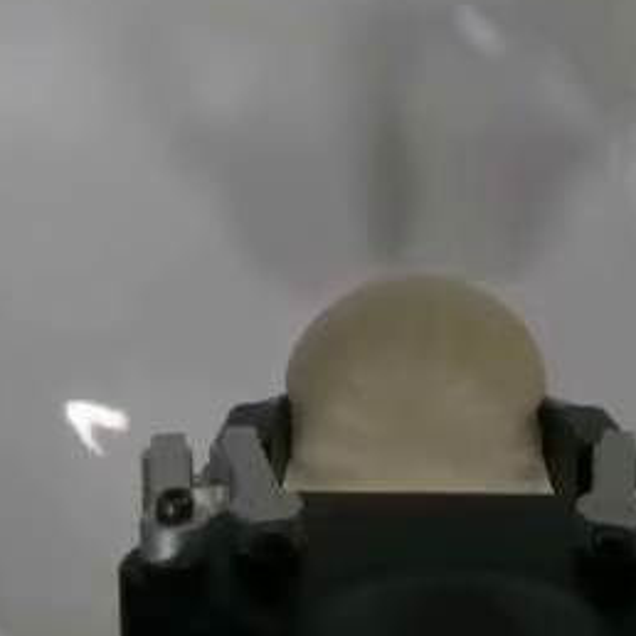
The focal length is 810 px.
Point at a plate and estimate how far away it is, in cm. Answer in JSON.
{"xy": [72, 141], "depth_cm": 30.1}
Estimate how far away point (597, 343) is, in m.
0.334
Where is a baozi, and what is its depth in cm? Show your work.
Location: (415, 385)
Edges: (287, 384), (546, 384)
Span in the image = 546 - 287 = 259 px
Real span ≈ 7.2 cm
Depth = focal length · real span / span in the image = 810 · 7.2 / 259 = 22.5 cm
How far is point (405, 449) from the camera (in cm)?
21.0
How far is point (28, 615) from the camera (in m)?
0.298
